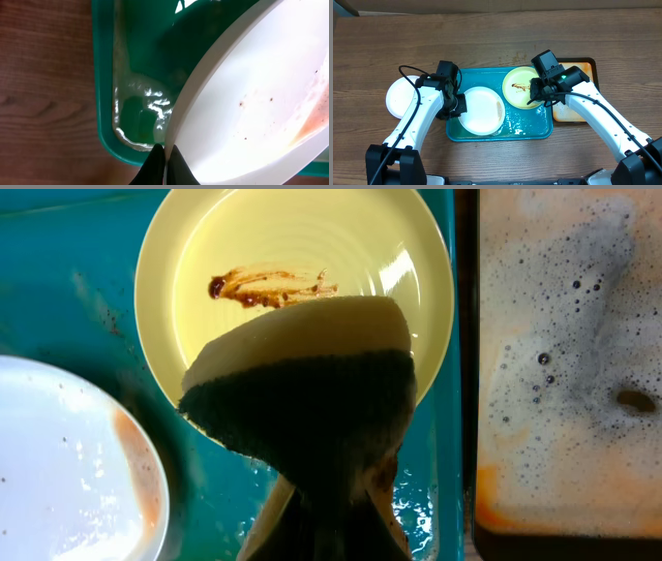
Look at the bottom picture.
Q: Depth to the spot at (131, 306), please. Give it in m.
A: 0.225
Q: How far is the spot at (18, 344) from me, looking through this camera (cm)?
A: 24.2
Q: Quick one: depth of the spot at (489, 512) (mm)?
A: 201
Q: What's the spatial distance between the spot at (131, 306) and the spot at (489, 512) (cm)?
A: 26.5
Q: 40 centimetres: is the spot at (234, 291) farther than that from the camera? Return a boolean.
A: false
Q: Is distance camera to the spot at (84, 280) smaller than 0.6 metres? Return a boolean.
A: true
